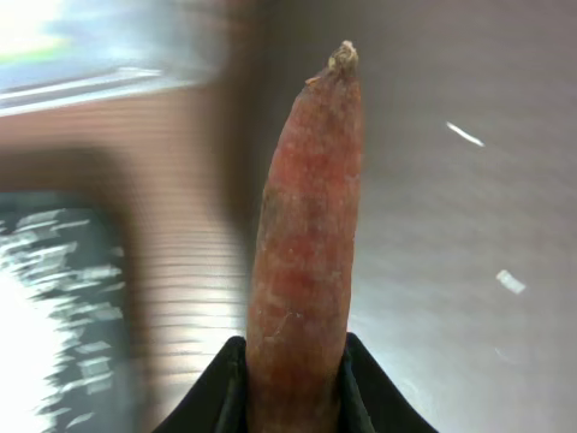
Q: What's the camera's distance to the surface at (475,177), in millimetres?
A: approx. 205 mm
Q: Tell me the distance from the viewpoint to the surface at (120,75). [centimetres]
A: approx. 19 cm
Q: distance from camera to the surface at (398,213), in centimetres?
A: approx. 20 cm
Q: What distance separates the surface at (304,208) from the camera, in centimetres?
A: approx. 7 cm
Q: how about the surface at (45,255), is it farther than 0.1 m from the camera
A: yes
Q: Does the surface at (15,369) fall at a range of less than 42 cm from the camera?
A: yes
